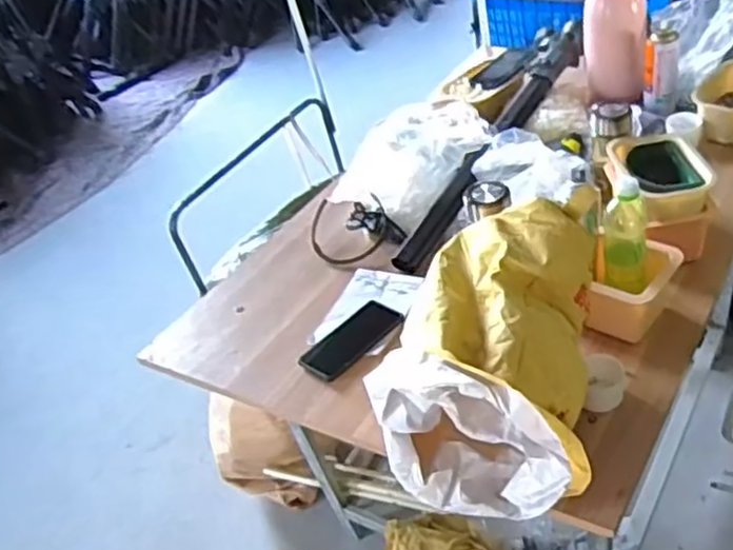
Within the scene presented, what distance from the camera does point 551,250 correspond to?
0.841 m

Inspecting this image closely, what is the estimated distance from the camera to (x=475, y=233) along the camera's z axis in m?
0.888

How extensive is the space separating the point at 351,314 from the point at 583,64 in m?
0.840

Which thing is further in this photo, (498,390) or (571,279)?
(571,279)

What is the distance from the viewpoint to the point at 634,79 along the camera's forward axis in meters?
1.441

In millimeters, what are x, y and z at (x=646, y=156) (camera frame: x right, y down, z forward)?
(465, -198, 1143)

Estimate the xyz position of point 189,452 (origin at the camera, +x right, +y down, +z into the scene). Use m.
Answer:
(-0.484, 0.503, 2.055)

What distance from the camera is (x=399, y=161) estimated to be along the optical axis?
4.443ft

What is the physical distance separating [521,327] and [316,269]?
1.904 feet

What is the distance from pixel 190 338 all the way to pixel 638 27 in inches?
41.11

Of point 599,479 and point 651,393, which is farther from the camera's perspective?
point 651,393

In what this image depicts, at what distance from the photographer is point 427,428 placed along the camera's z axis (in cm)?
75.5

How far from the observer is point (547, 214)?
863 mm

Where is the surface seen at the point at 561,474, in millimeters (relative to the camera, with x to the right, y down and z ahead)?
(211, 215, 722)

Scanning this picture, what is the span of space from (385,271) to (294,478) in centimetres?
70.6

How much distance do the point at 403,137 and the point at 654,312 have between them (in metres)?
0.597

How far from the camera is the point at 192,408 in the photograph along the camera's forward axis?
2.172 m

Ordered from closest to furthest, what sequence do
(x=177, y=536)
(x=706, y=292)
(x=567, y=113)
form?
(x=706, y=292)
(x=567, y=113)
(x=177, y=536)

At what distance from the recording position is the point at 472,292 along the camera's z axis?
0.860 metres

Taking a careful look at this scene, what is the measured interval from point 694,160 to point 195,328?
856 mm

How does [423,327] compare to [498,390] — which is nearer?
[498,390]

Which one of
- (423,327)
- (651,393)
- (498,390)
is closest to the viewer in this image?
(498,390)

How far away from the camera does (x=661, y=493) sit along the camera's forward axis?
147.2 cm
